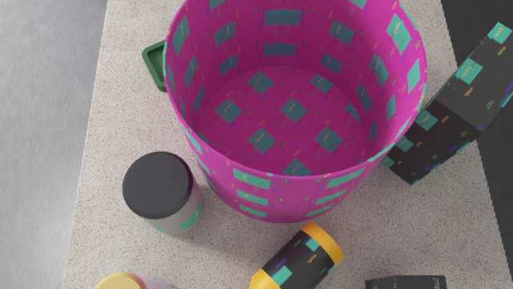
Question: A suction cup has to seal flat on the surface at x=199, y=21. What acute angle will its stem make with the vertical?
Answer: 90°

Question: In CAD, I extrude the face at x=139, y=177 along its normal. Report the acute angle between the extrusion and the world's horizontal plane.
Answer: 90°

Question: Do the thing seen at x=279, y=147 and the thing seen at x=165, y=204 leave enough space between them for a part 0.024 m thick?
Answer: nope

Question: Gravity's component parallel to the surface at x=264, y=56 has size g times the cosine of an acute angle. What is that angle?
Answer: 1°

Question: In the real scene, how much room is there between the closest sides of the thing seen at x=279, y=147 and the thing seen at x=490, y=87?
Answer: 0.017 m

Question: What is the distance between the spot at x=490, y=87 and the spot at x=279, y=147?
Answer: 0.259 m

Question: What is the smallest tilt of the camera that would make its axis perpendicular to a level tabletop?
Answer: 22°

